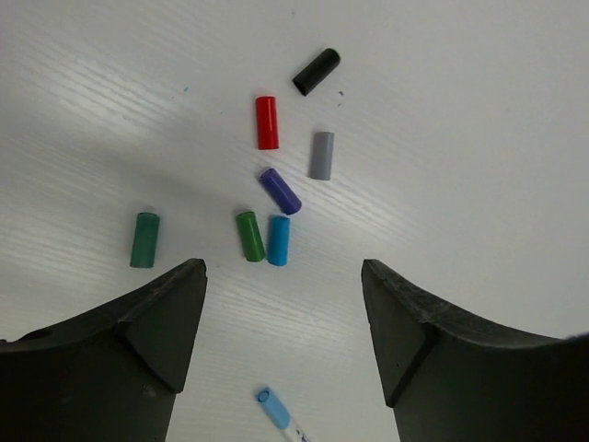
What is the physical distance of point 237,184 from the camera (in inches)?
8.56

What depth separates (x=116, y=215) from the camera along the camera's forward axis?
19.8 centimetres

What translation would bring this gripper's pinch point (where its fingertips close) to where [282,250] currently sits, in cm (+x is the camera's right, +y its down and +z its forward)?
(-0.3, -0.1, 8.0)

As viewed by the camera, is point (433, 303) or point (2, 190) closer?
point (433, 303)

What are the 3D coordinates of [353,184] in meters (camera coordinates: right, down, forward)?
(0.038, -0.028, 0.244)

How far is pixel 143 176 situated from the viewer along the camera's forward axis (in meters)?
0.199

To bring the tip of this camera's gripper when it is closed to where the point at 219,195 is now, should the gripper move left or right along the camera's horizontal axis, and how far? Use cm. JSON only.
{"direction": "left", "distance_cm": 4.1}

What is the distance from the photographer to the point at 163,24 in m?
0.186

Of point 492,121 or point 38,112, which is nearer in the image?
point 38,112

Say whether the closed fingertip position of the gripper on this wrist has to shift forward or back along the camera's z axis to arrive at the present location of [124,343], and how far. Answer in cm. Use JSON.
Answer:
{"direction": "back", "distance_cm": 6.8}

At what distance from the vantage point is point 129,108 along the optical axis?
18.9 cm

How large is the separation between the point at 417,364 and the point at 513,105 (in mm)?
270

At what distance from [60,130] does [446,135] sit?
244mm

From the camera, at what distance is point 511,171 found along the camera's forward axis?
290 mm

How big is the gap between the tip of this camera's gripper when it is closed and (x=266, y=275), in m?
0.090

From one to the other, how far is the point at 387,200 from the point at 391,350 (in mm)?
163

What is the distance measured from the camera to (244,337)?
241mm

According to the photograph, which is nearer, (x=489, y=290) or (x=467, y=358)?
(x=467, y=358)

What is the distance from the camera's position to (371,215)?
0.834 feet

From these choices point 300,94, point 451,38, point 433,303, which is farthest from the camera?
point 451,38

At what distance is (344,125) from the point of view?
0.233 metres

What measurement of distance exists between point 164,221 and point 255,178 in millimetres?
59

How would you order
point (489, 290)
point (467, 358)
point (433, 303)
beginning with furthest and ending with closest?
point (489, 290)
point (433, 303)
point (467, 358)

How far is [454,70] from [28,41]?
0.830 ft

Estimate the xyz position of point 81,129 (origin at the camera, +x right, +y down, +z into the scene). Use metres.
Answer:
(-0.111, -0.050, 0.184)

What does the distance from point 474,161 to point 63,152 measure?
273mm

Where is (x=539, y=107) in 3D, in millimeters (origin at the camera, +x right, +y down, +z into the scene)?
(195, -96, 286)
